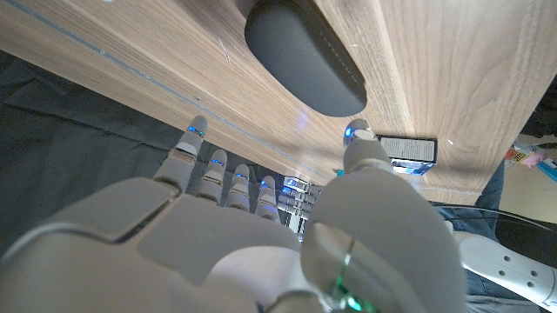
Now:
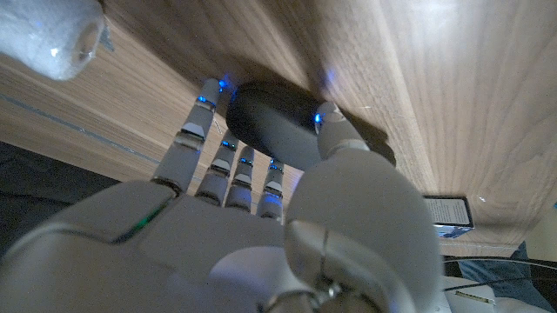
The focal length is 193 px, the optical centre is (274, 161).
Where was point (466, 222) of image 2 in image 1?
[431, 159]
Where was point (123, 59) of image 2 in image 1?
out of view
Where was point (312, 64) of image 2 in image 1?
out of view
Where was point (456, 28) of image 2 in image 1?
out of view
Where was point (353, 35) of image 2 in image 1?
out of view
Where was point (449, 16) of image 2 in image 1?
out of view
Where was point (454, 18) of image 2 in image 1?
out of view
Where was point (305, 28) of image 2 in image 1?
out of view
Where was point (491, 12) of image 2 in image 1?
out of view
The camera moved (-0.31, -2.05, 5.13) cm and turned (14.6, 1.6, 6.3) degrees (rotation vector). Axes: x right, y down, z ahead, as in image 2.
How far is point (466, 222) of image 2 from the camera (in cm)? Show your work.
Match in image 1: (431, 159)
Lens distortion: small
With the camera's turn undone = (431, 159) rotated by (-14.6, -1.6, -6.3) degrees = (427, 191)
Parallax in x = 427 − 466 = -39 px
Pixels from centre = 427 − 274 = 153 px
Depth = (focal length × move right − pixels from centre × move ahead) ÷ parallax = (193 × (-0.31) − 153 × 5.13) ÷ (-39) = (-59.83 − 784.89) ÷ (-39) = -844.72 ÷ (-39) = 21.7 cm
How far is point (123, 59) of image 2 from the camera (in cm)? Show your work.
Match in image 1: out of view, so can't triangulate
Estimated depth ≈ 11.6 cm
